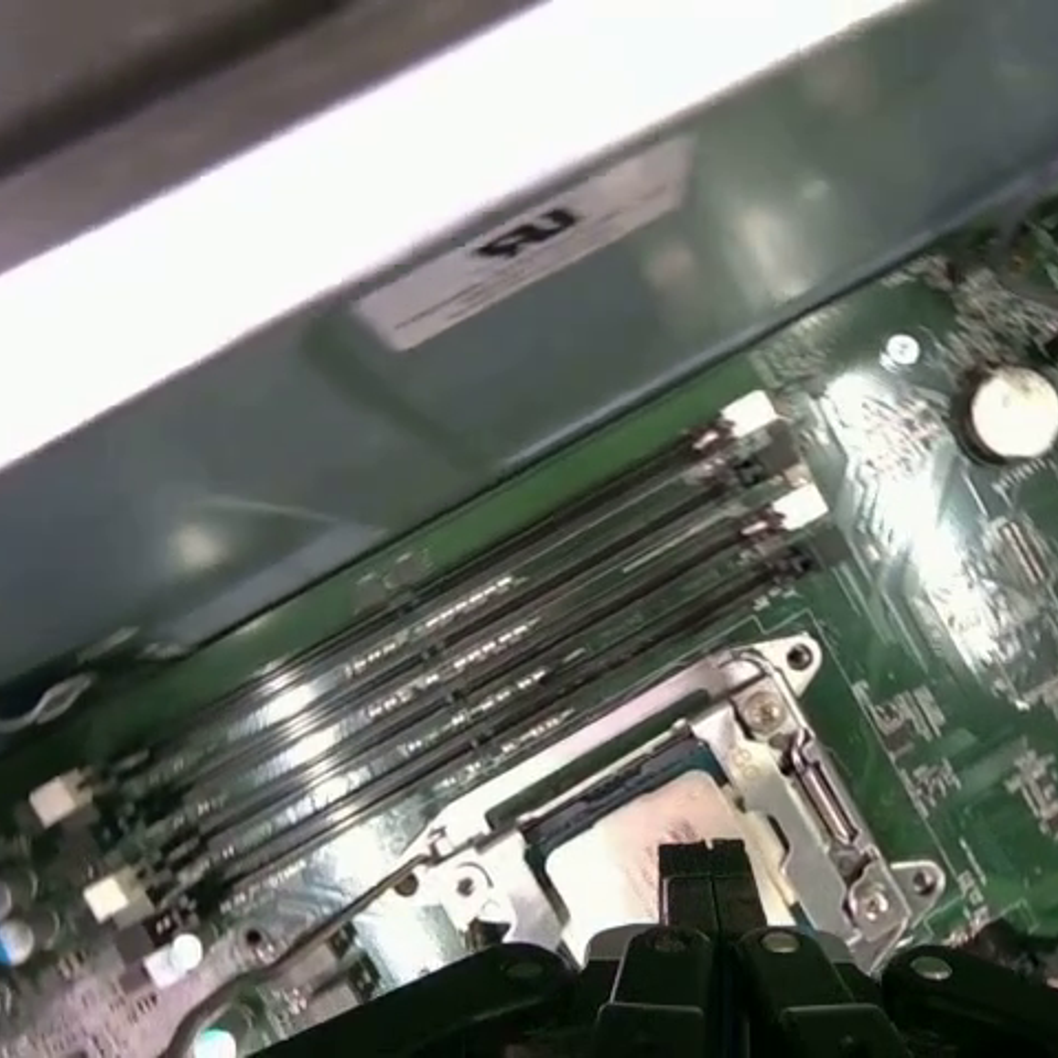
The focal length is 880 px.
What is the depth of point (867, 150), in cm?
10.3
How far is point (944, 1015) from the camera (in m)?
0.102
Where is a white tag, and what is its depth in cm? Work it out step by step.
Location: (450, 287)
Edges: (373, 329), (691, 162)
Apparent size = sqrt((691 - 373)^2 + (329 - 162)^2) = 359 px
Physical size ≈ 3.1 cm
Depth = focal length * physical size / apparent size = 880 * 3.1 / 359 = 7.6 cm
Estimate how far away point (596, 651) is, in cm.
18.2
